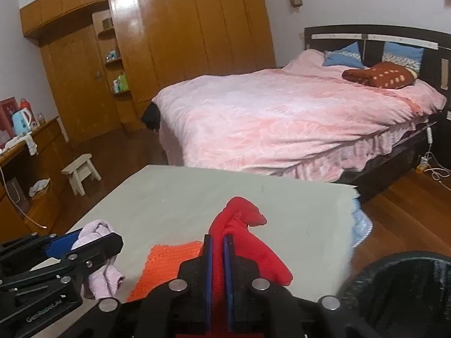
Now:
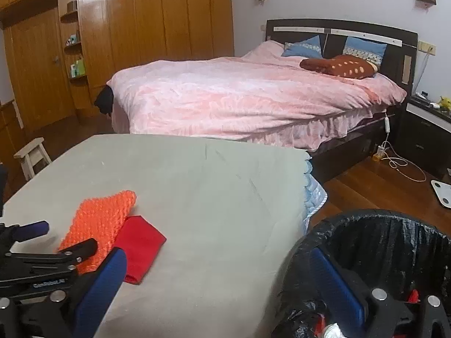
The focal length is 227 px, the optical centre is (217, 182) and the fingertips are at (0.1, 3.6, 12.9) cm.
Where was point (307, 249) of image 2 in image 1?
[349, 298]
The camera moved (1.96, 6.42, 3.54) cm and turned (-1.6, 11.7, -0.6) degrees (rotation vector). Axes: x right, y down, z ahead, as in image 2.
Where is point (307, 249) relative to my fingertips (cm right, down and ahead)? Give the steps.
Same point in image 1: (349, 298)
Lens distortion: too large to triangulate
Depth ≈ 20.6 cm
Right of the camera ≈ 8.9 cm
Down from the camera ≈ 6.6 cm
From the fingertips = (right, down, depth) - fingertips = (8.9, 6.6, 20.6) - (0.1, 3.6, 12.9) = (8.8, 3.0, 7.7) cm
Is that point where the fingertips would close? no
